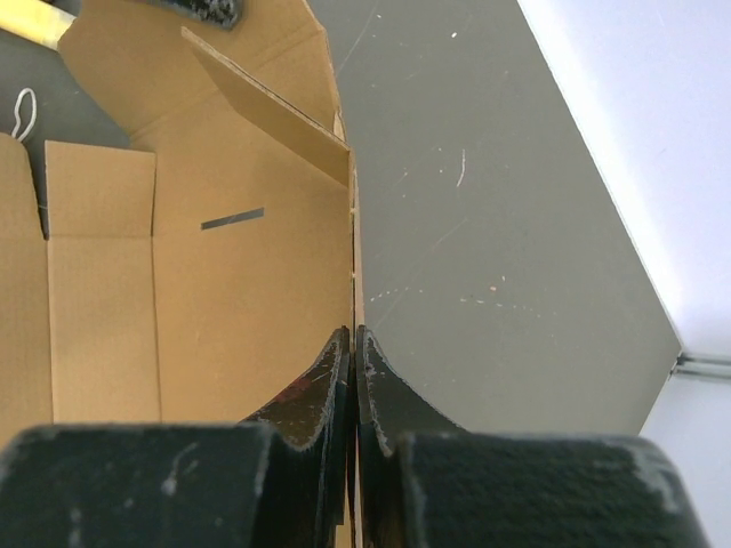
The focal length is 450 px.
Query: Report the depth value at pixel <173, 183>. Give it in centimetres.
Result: around 25.9 centimetres
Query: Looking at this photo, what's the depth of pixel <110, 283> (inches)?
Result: around 10.4 inches
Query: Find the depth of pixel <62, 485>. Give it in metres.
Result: around 0.030 metres
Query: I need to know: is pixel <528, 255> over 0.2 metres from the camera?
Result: yes
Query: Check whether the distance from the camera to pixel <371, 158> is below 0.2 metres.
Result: no
